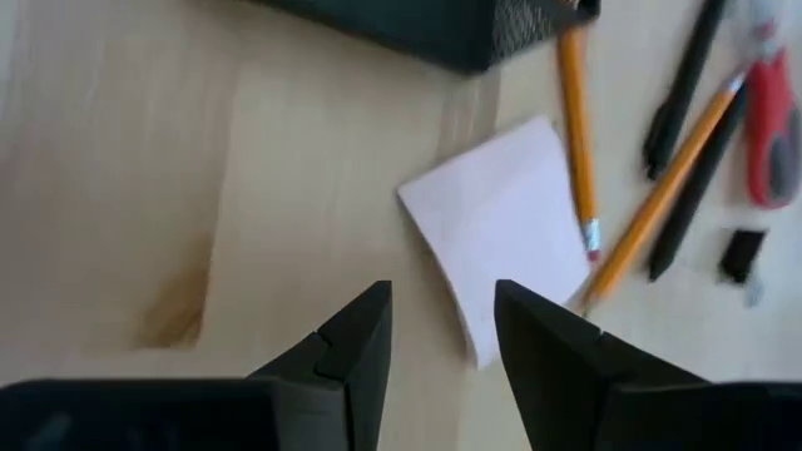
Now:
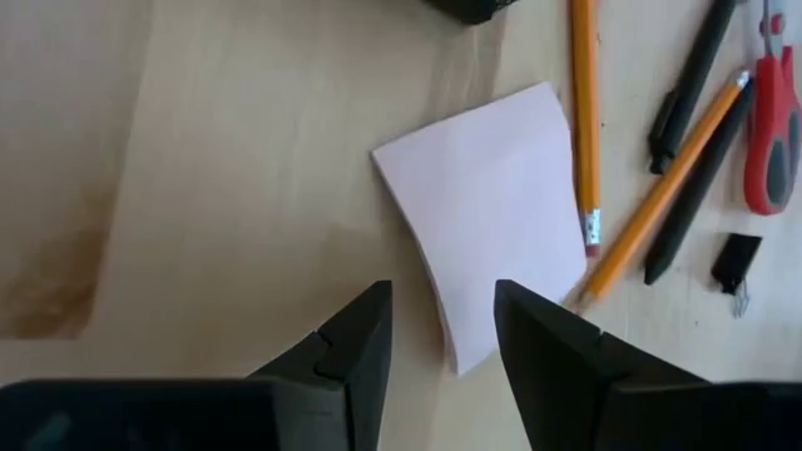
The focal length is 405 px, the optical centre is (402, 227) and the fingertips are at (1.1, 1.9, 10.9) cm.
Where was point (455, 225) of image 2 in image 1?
[467, 242]
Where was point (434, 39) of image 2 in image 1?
[440, 92]
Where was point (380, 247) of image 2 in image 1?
[407, 265]
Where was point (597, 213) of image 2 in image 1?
[596, 222]
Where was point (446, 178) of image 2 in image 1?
[458, 205]
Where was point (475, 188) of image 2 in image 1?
[482, 211]
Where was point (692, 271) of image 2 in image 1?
[698, 267]
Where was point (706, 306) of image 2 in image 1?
[715, 299]
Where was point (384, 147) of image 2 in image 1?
[407, 184]
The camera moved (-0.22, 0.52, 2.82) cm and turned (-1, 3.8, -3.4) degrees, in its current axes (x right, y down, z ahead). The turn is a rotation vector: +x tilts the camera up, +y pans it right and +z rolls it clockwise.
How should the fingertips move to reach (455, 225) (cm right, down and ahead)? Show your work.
Match in image 1: (467, 242)
Lens distortion: small
With the camera's turn undone = (467, 242) rotated by (1, -3.8, 3.4) degrees = (439, 238)
Disparity in x = 439 - 455 = -16 px
Pixels from centre = 439 - 402 = 37 px
Depth = (focal length * move right - pixels from centre * move ahead) / disparity = (405 * (-0.22) - 37 * 2.82) / (-16) = (-89.1 - 104.34) / (-16) = -193.44 / (-16) = 12.1 cm
Right of the camera = (x - centre x) * depth / focal length = (455 - 402) * 12.1 / 405 = 1.6 cm
Down from the camera = (y - centre y) * depth / focal length = (225 - 227) * 12.1 / 405 = -0.1 cm
From the fingertips = (right, down, depth) - fingertips = (1.6, -0.1, 12.1) - (1.1, 1.9, 10.9) = (0.5, -2.0, 1.2) cm
Would closing now pinch that exact spot? no
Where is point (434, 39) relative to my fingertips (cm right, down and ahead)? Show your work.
Match in image 1: (440, 92)
Lens distortion: small
With the camera's turn undone = (440, 92) rotated by (1, -3.8, 3.4) degrees = (421, 86)
Disparity in y = 86 - 39 = 47 px
Pixels from centre = 86 - 227 = -141 px
Depth = (focal length * move down - pixels from centre * move ahead) / disparity = (405 * 0.52 - (-141) * 2.82) / 47 = (210.6 - (-397.62)) / 47 = 608.22 / 47 = 12.9 cm
Right of the camera = (x - centre x) * depth / focal length = (434 - 402) * 12.9 / 405 = 1.0 cm
Down from the camera = (y - centre y) * depth / focal length = (39 - 227) * 12.9 / 405 = -6.0 cm
From the fingertips = (right, down, depth) - fingertips = (1.0, -6.0, 12.9) - (1.1, 1.9, 10.9) = (-0.1, -7.9, 2.0) cm
Would closing now pinch that exact spot? no
